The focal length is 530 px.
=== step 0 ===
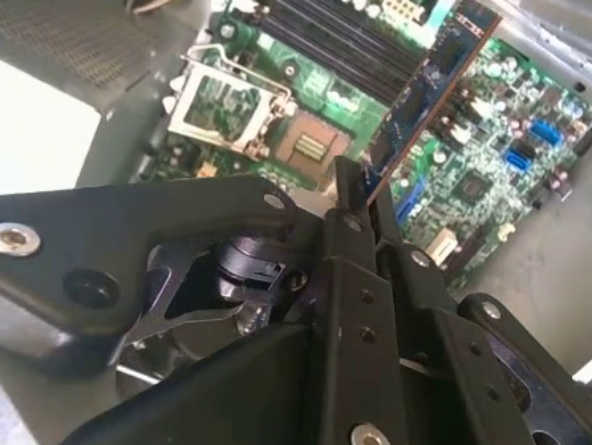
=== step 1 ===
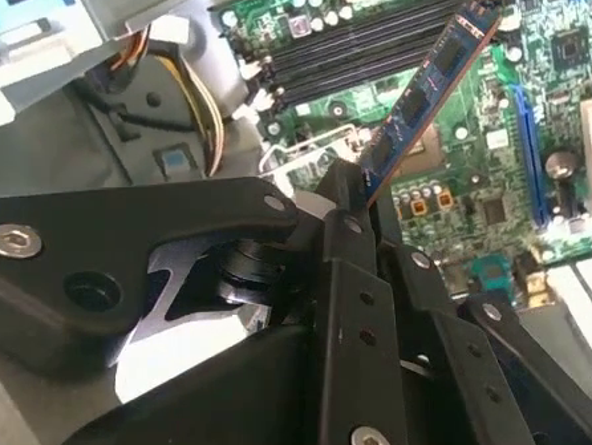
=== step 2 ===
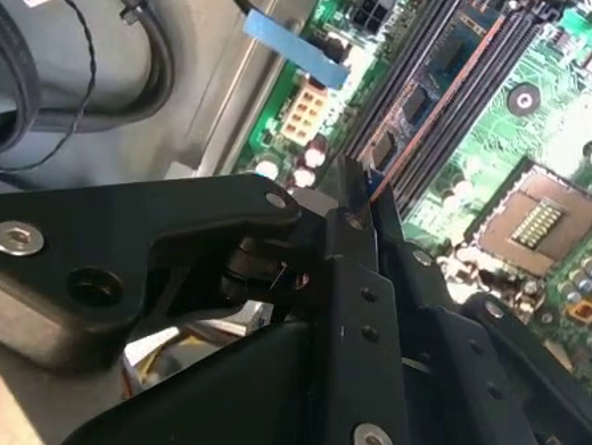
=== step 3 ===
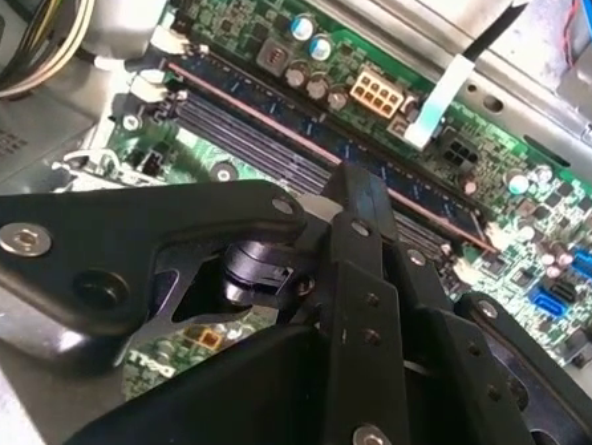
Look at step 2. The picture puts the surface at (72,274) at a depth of 0.072 metres.
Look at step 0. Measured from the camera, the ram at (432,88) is 0.133 metres away.
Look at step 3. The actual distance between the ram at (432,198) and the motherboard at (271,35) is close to 0.088 metres.
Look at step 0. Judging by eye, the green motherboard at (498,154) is 0.342 metres from the camera.
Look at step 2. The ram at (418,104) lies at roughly 0.177 metres from the camera.
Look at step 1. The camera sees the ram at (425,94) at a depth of 0.134 metres.
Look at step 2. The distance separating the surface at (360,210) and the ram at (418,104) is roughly 0.067 metres.
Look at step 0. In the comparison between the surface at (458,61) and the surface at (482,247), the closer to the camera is the surface at (458,61).
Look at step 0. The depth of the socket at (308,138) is 0.346 metres.
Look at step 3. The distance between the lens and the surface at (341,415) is 0.065 metres.
